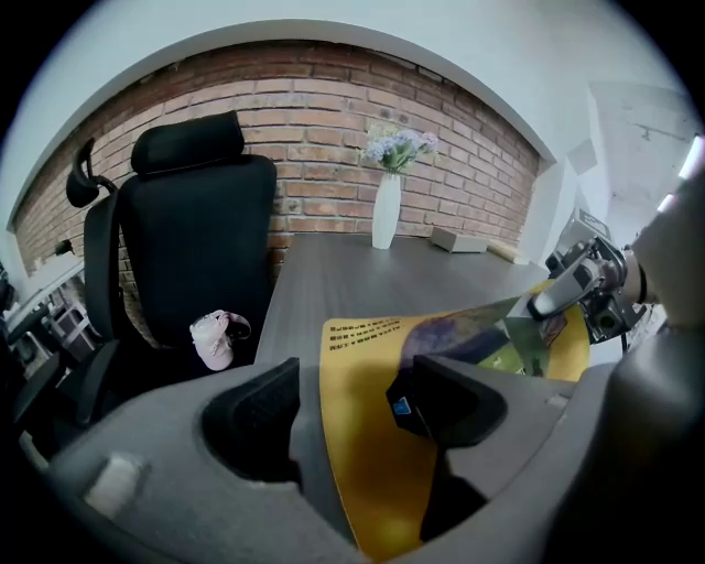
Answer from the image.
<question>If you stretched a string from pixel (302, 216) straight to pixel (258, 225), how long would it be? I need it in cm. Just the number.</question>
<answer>16.4</answer>
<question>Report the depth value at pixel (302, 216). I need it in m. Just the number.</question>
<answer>0.538</answer>
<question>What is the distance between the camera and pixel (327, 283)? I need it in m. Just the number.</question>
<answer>0.295</answer>
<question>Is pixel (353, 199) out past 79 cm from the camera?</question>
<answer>no</answer>
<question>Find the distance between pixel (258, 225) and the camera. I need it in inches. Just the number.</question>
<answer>16.4</answer>
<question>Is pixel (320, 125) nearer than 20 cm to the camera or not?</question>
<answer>no</answer>
